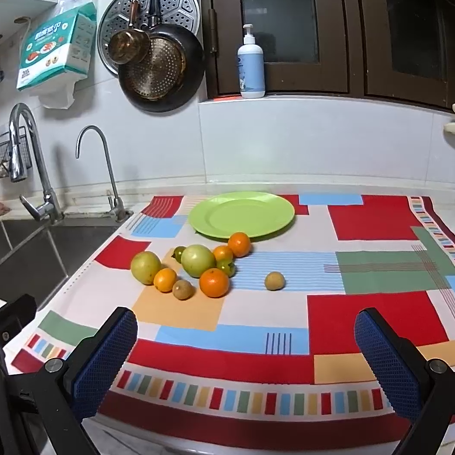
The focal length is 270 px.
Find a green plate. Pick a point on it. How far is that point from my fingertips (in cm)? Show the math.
Where the fingertips would meet: pixel (247, 302), depth: about 12.9 cm
Green plate: pixel (242, 216), depth: about 56.9 cm
Forward = object depth - fingertip depth = 56.9 - 12.9 = 44.0 cm
Right of the fingertips: about -0.8 cm
Down from the fingertips: about -6.5 cm
Distance = sqrt(forward^2 + right^2 + down^2) = sqrt(44.0^2 + (-0.8)^2 + (-6.5)^2) = 44.5 cm
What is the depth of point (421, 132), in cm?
53.0
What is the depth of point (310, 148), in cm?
60.1
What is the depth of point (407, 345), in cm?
7.5
